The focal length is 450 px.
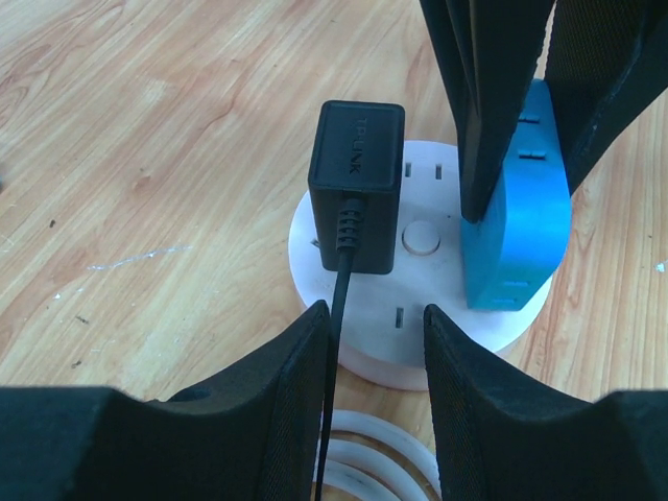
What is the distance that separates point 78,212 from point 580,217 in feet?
0.777

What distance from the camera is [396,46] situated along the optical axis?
275 mm

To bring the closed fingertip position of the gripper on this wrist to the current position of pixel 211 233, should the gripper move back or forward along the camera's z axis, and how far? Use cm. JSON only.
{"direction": "forward", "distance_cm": 6.3}

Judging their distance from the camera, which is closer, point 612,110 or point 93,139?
point 612,110

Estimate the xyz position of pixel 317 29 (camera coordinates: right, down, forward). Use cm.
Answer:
(-1.0, -13.9, 28.7)

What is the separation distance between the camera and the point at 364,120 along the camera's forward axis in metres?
0.133

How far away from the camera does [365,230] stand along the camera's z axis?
137mm

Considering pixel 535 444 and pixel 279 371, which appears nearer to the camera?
pixel 535 444

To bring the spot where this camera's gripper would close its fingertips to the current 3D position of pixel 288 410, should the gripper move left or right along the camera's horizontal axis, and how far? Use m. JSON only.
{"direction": "left", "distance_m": 0.022}

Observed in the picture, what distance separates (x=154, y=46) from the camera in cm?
28.4

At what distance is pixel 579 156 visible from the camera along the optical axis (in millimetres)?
105

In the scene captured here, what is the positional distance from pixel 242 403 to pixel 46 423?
35 millimetres

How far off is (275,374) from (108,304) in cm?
13.6

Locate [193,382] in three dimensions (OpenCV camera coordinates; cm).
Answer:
(-5.3, 5.0, 17.6)

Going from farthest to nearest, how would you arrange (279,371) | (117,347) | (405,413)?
(117,347) > (405,413) > (279,371)

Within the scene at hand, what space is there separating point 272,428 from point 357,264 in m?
0.087

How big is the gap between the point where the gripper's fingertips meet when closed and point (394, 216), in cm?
3.5

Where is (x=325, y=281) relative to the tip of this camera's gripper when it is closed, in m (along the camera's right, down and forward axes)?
(-0.017, -0.009, 0.018)

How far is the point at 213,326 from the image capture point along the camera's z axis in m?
0.188

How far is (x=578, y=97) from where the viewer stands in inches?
4.06

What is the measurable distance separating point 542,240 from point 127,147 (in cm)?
21.3

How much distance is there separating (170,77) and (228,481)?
0.258m

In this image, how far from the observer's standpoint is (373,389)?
170mm

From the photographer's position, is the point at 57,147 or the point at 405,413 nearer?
the point at 405,413

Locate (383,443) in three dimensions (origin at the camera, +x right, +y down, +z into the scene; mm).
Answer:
(18, 69, 159)

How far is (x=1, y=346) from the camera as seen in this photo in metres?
0.190

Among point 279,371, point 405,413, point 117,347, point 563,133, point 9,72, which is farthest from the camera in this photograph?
point 9,72
